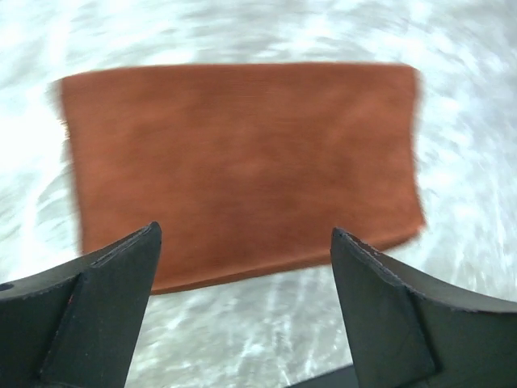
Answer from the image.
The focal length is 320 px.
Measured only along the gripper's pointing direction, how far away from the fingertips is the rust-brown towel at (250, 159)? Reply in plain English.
Along the gripper's pointing direction, the rust-brown towel at (250, 159) lies ahead of the fingertips by 0.110 m.
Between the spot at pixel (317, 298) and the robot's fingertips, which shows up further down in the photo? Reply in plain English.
In the photo, the spot at pixel (317, 298) appears further down.
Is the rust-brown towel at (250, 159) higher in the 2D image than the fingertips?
Yes.
